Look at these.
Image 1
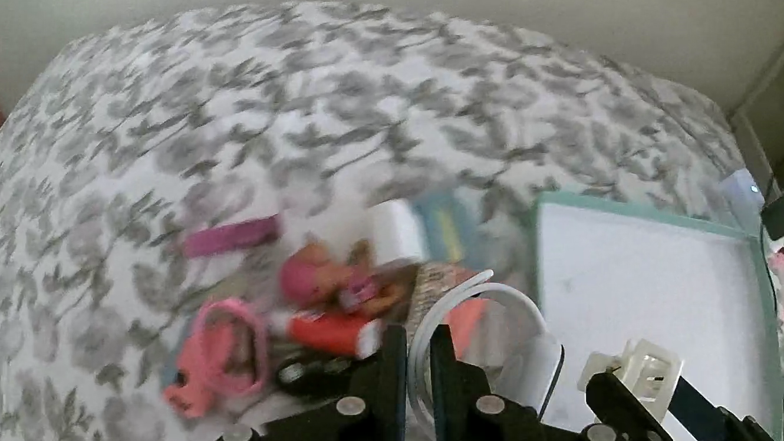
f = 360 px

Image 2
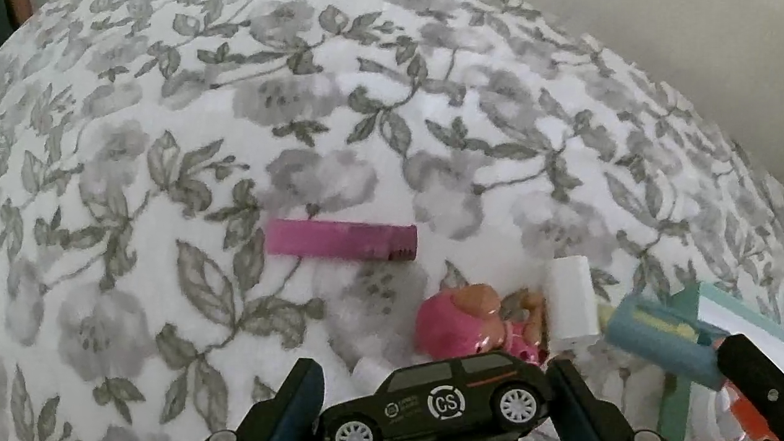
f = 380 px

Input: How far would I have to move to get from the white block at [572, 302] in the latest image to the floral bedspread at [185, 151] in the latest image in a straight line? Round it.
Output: 10 inches
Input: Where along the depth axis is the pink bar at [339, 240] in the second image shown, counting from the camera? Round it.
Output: 8 inches
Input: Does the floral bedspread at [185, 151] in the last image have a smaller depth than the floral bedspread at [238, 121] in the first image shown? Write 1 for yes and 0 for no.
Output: 1
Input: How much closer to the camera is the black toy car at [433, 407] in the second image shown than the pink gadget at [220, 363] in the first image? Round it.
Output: 4 inches
